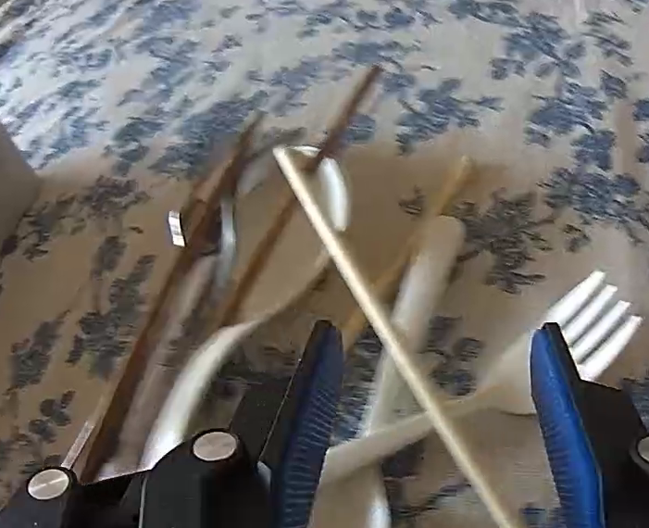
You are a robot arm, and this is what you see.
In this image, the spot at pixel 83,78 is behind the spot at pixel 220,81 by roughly 6.9 centimeters.
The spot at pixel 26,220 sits 29.0 centimeters from the camera.
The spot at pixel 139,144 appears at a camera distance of 29.9 centimeters.
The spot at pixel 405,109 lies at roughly 25.2 centimeters from the camera.
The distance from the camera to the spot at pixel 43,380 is 21.2 centimeters.
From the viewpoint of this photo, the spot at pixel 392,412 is 15.9 centimeters away.
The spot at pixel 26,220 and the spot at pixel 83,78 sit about 15.1 centimeters from each other.
